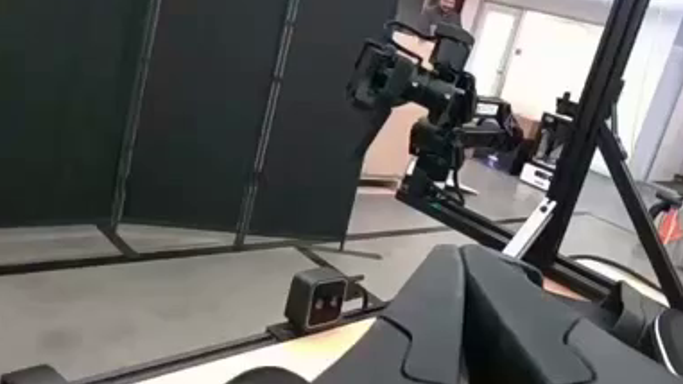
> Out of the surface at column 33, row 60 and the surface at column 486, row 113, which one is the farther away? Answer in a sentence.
The surface at column 33, row 60 is further away.
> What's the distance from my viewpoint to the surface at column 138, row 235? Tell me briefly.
Estimated at 8.8 feet.
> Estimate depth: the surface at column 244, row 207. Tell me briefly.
About 9.0 feet.
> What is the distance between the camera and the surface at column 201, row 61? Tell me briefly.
7.9 feet, roughly.
